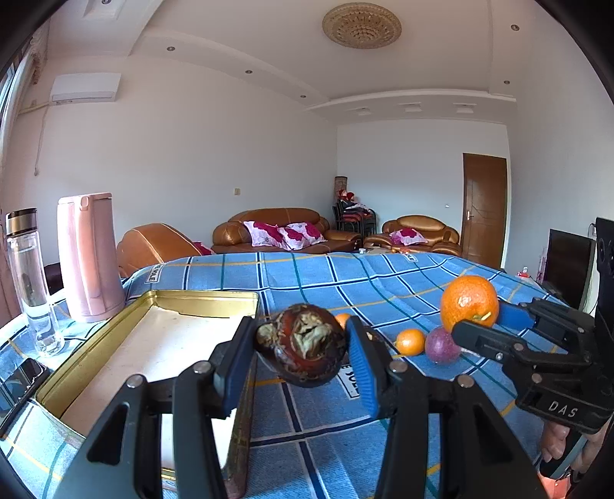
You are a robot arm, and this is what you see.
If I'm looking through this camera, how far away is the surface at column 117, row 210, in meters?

~1.77 m

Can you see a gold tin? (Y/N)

Y

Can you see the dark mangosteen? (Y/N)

Y

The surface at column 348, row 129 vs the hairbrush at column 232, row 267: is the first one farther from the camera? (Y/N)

I can't find the hairbrush in this picture.

